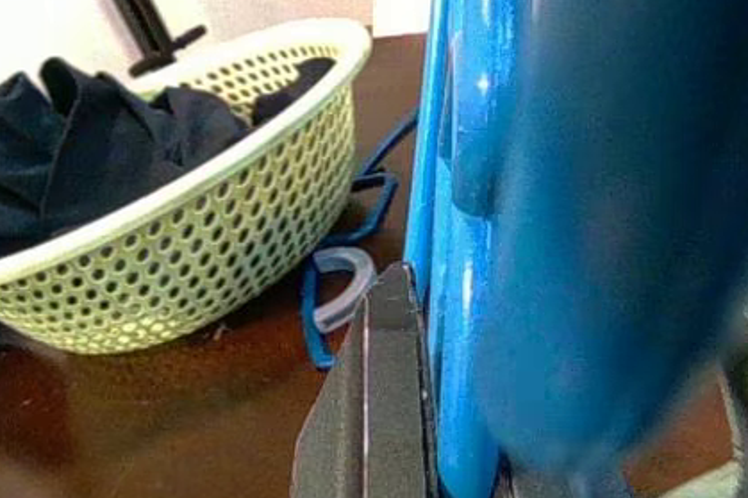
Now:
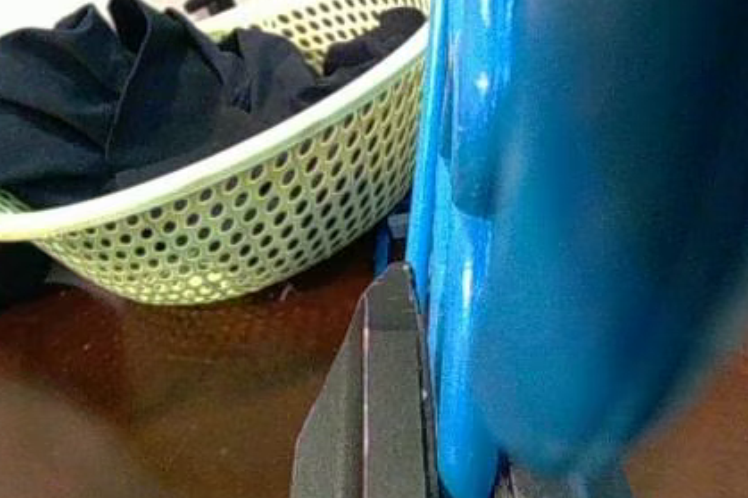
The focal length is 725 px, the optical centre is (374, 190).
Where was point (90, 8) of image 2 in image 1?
[20, 75]
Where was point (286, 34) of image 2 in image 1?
[215, 90]
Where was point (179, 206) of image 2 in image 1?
[106, 252]
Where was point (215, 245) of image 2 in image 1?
[144, 289]
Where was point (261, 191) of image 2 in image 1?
[184, 235]
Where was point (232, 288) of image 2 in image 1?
[167, 331]
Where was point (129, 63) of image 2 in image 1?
[61, 126]
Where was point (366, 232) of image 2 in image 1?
[293, 269]
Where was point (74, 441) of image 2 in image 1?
[13, 492]
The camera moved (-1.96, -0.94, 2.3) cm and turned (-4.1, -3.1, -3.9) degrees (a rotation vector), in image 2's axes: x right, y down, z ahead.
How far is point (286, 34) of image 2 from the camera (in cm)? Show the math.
Match in image 1: (215, 90)
Lens distortion: small
With the camera's turn undone = (215, 90) rotated by (4.1, 3.1, 3.9) degrees = (263, 28)
Parallax in x = 263 − 286 = -23 px
Pixels from centre = 263 − 374 = -111 px
Depth = (focal length × move right − pixels from centre × move ahead) ÷ parallax = (725 × (-1.96) − (-111) × 2.3) ÷ (-23) = (-1421 − (-255.3)) ÷ (-23) = -1165.7 ÷ (-23) = 50.7 cm
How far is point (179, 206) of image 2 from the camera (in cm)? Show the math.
Match in image 1: (106, 252)
Lens distortion: small
With the camera's turn undone = (106, 252) rotated by (4.1, 3.1, 3.9) degrees = (149, 183)
Parallax in x = 149 − 179 = -30 px
Pixels from centre = 149 − 374 = -225 px
Depth = (focal length × move right − pixels from centre × move ahead) ÷ parallax = (725 × (-1.96) − (-225) × 2.3) ÷ (-30) = (-1421 − (-517.5)) ÷ (-30) = -903.5 ÷ (-30) = 30.1 cm
